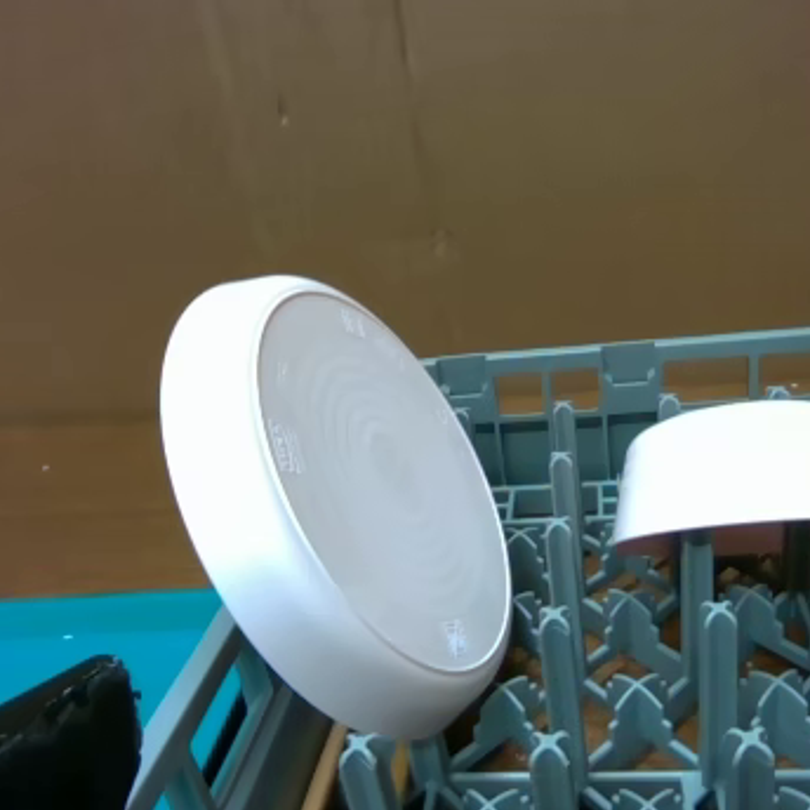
Centering the tool tip on the grey dish rack at x=752, y=780 calls for a sideways translation of 6.5 centimetres to the right.
The forward offset of the grey dish rack at x=752, y=780 from the gripper's fingertips along the tool axis is 6.8 centimetres.
In my own camera frame, to point at the grey dish rack at x=752, y=780 I have to go down.
